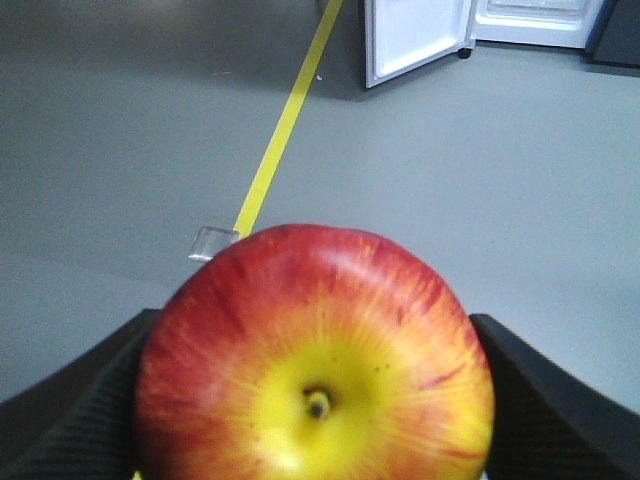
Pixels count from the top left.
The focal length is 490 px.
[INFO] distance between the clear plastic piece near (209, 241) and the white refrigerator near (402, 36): 32.7 inches.
